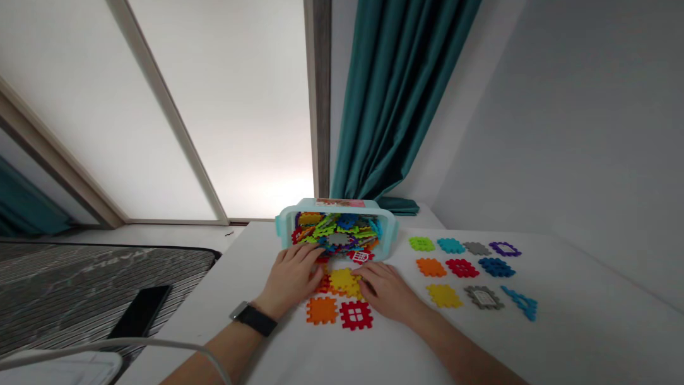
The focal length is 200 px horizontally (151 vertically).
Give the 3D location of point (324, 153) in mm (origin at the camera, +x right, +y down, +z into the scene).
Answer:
(-96, -279, 1060)

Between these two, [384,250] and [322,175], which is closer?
[384,250]

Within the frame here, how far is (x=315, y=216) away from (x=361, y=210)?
135 mm

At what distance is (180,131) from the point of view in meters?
1.056

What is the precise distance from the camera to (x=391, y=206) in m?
1.142

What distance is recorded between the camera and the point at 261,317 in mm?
290

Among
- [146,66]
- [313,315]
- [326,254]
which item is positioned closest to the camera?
[313,315]

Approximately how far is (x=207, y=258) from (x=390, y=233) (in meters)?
0.648

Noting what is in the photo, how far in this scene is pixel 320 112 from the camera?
2.993 ft

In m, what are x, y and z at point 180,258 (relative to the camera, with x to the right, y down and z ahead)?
(-0.559, 0.306, 0.657)

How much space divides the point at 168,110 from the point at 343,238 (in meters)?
1.223

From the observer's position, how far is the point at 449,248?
1.677 ft

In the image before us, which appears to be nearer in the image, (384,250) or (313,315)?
(313,315)

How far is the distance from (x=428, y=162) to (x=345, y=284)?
98.3 cm

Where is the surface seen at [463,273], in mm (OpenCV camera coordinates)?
(267, 237, 443)

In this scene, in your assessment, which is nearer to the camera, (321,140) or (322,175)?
(321,140)

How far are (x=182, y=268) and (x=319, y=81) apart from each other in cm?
106.6

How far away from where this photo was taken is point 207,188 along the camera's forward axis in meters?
1.340

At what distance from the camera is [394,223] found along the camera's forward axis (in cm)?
41.2

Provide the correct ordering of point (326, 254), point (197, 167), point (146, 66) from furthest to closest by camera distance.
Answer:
point (197, 167) > point (146, 66) > point (326, 254)

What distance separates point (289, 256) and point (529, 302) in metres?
0.469

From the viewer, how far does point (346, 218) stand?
496 mm

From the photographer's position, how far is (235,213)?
158.0cm
